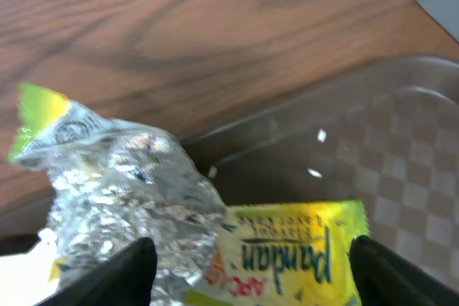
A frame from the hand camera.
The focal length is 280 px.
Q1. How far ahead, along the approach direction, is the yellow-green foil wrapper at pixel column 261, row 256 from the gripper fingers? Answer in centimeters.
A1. 1.8 centimeters.

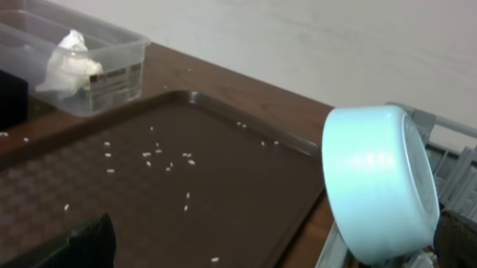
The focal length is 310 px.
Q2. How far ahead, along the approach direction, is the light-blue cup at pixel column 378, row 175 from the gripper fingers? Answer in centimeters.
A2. 8.4 centimeters.

